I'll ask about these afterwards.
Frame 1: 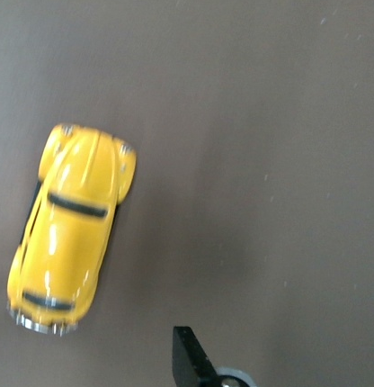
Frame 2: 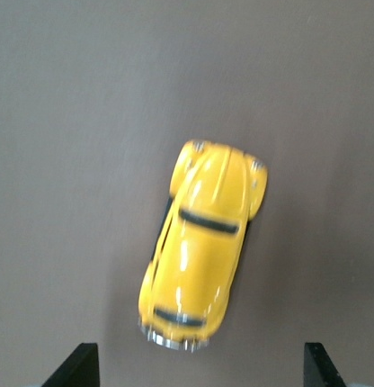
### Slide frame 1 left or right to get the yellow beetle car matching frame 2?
right

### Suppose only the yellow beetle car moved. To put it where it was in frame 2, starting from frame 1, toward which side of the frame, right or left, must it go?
right

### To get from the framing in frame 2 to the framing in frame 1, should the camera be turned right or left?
right

